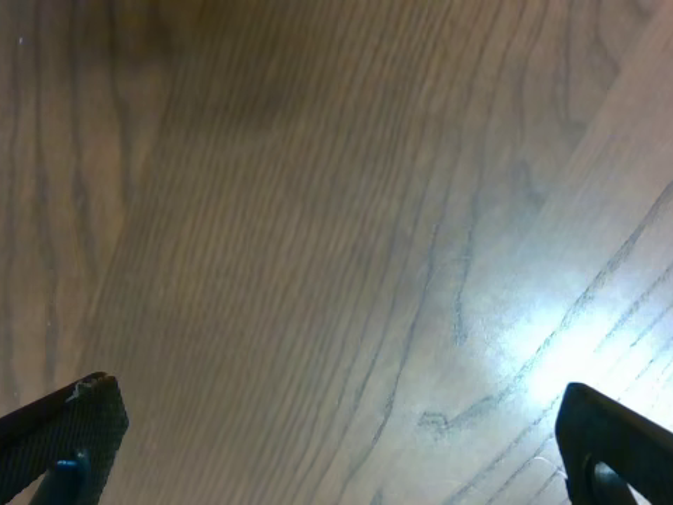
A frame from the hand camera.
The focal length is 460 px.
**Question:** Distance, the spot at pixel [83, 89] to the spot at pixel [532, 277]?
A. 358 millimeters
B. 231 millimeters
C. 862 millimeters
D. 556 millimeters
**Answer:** B

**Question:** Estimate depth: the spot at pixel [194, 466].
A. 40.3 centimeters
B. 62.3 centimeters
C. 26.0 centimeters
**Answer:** C

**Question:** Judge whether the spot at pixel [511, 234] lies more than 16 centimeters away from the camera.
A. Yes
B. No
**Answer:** A

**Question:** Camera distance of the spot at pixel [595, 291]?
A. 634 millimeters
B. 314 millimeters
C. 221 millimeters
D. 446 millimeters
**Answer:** C

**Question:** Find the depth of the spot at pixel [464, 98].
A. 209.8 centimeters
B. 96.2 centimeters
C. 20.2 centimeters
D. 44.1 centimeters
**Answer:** C

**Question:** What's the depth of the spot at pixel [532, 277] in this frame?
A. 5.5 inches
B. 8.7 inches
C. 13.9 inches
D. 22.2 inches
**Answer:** B

